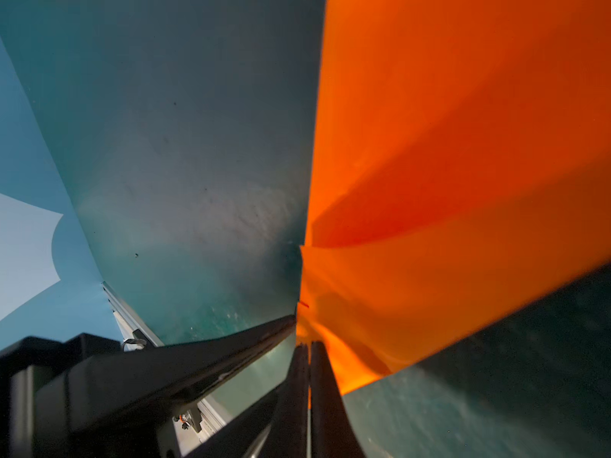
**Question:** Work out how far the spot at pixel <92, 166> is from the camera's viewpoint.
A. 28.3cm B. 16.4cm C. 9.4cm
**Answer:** A.

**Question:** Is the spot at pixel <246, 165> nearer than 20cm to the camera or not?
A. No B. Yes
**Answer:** B.

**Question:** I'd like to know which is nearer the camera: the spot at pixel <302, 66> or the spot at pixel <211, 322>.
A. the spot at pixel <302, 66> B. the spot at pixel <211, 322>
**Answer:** A.

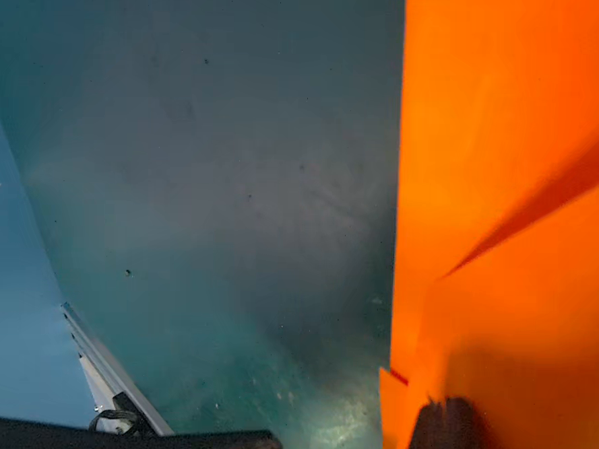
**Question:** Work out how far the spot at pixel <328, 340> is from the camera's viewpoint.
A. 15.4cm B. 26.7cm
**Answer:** A.

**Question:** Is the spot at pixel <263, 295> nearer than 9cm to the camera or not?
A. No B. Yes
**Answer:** A.

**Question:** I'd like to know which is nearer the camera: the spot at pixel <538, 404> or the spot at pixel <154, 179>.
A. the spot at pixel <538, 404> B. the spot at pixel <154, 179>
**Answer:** A.

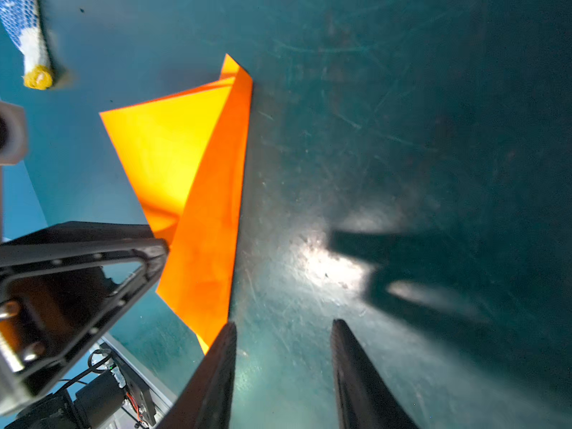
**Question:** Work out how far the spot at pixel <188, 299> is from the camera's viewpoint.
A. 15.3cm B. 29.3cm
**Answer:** A.

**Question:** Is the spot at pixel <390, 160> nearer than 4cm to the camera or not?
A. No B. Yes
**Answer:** A.

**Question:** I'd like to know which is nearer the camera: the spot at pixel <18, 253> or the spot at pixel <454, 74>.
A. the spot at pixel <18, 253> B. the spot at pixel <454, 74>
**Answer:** B.

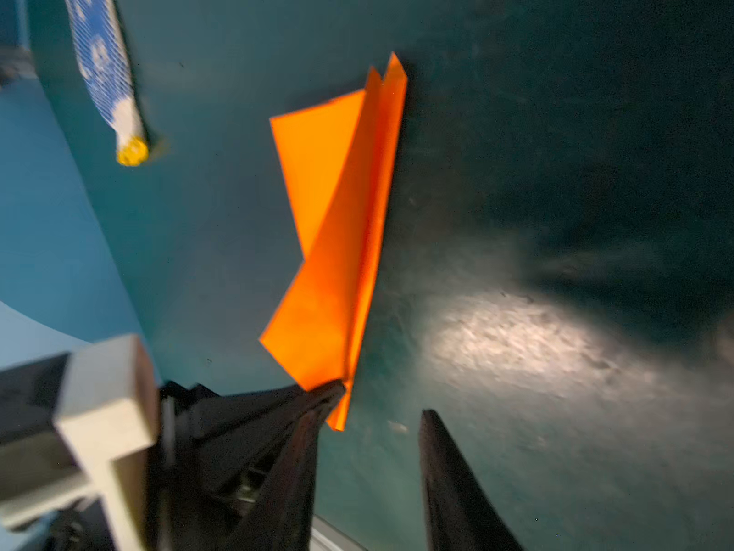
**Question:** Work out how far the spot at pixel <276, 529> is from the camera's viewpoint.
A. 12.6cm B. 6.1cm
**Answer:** B.

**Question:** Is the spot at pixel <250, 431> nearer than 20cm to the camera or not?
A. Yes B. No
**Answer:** A.

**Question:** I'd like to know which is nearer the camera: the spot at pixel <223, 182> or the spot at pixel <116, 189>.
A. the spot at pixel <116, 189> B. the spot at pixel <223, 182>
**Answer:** B.

